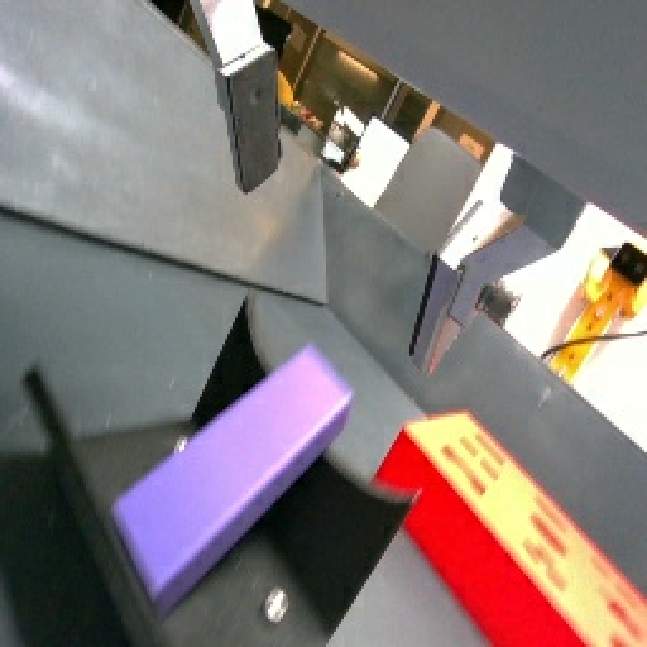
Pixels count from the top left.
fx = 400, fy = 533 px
The range offset of the spot at column 643, row 291 beyond the spot at column 443, row 516 is 227 mm.
Depth-wise, of the spot at column 155, row 350 and the spot at column 514, row 347, the nearer is the spot at column 155, row 350.
The spot at column 112, row 127 and the spot at column 59, row 231 are 91 mm apart.
The spot at column 26, row 218 is at a depth of 287 mm.
The range from the camera to the spot at column 59, row 231 is 304 mm.
The straight-line distance between the spot at column 155, row 350 and the spot at column 514, row 347 is 484 mm.
